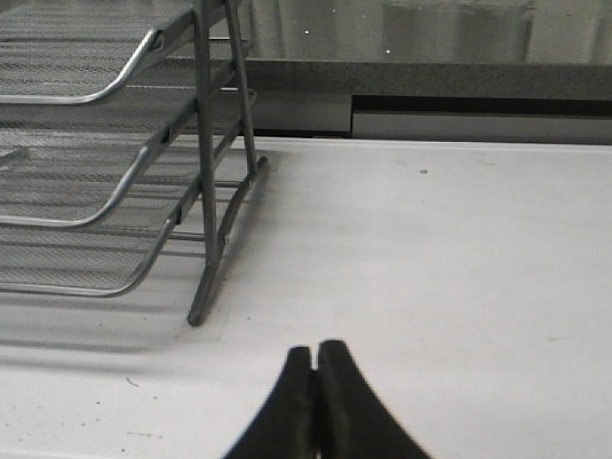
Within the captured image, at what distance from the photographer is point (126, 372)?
35.5cm

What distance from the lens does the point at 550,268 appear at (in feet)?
1.479

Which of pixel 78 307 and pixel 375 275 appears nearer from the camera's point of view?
pixel 78 307

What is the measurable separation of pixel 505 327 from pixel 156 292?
25.4 cm

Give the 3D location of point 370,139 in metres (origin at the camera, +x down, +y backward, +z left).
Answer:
(-0.112, -0.698, -0.079)

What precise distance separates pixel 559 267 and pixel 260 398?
0.267 m

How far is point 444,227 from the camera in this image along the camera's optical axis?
0.508 meters

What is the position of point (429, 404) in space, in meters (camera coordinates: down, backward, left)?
(0.103, -0.330, -0.073)

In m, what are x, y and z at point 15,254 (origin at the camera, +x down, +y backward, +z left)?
(0.020, -0.462, 0.235)

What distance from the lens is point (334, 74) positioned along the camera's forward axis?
65.3cm

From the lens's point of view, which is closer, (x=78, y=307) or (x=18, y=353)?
(x=18, y=353)

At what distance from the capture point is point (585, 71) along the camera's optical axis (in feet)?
2.036

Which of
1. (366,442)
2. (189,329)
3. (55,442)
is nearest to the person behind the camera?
(366,442)

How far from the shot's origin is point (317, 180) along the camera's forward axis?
59.4 centimetres

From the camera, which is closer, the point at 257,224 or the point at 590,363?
the point at 590,363

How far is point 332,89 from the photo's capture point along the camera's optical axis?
26.10 inches

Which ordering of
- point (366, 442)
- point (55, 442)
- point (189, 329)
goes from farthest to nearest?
point (189, 329) → point (55, 442) → point (366, 442)

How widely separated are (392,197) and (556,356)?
0.784 ft

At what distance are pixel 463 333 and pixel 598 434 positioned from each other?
0.100 meters

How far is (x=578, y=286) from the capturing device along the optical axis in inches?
16.88

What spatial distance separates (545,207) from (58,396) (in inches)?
17.38

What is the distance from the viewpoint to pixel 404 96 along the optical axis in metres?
0.673

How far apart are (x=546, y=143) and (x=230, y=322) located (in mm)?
468
